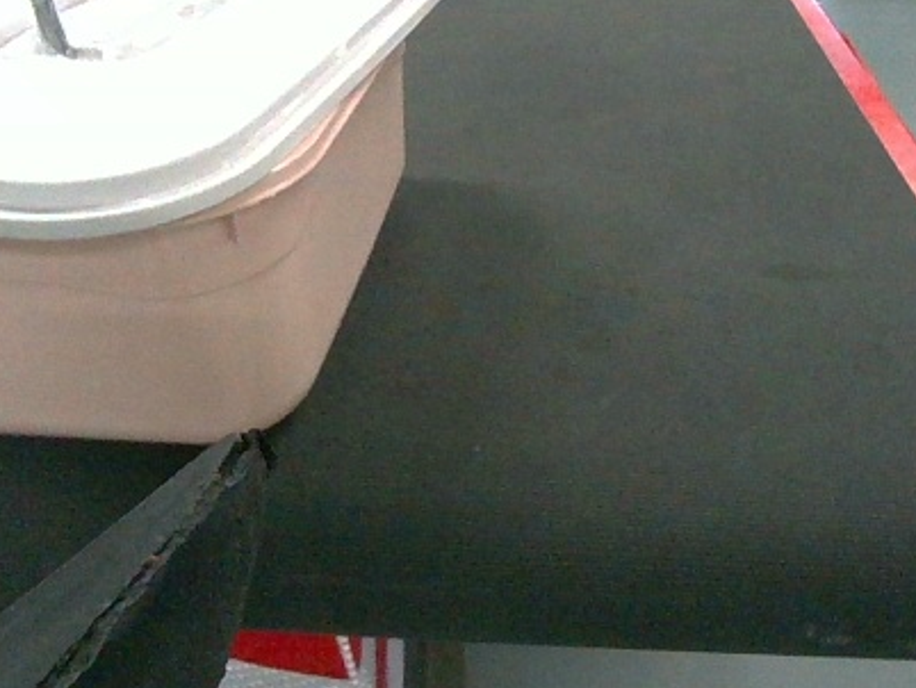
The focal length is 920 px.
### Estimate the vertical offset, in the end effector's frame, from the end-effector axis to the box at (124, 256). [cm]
9.7cm down

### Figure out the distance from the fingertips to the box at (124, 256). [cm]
28.2cm

